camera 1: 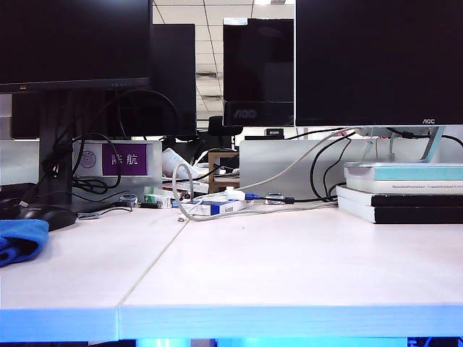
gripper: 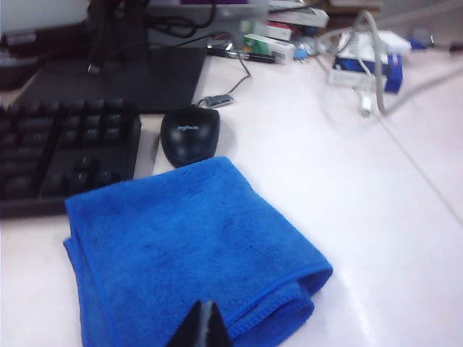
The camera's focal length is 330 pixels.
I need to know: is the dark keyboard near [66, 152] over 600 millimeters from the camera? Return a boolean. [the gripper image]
false

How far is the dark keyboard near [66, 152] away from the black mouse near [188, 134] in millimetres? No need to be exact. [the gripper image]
approx. 111 millimeters

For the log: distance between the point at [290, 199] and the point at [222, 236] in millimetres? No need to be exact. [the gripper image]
approx. 82 millimeters

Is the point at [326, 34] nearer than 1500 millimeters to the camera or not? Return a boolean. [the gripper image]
true

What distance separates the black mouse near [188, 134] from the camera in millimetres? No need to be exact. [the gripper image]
approx. 316 millimeters

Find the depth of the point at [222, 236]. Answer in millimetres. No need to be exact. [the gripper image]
approx. 239 millimeters

